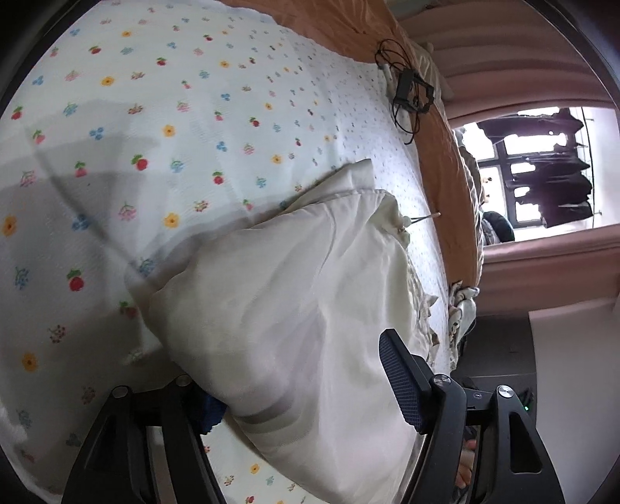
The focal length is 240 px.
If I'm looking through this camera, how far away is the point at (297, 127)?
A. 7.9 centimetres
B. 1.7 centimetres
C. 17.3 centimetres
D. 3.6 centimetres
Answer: C
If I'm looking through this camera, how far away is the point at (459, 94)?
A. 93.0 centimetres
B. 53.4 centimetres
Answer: A
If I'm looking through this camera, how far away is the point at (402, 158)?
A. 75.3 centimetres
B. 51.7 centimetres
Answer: B
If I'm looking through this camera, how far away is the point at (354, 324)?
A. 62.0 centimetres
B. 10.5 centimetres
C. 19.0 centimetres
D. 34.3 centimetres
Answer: C
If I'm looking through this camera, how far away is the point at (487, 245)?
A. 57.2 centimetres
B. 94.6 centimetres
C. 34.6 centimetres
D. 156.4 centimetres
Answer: D
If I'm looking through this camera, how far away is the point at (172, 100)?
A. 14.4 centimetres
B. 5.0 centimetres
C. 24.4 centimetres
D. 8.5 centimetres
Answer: D
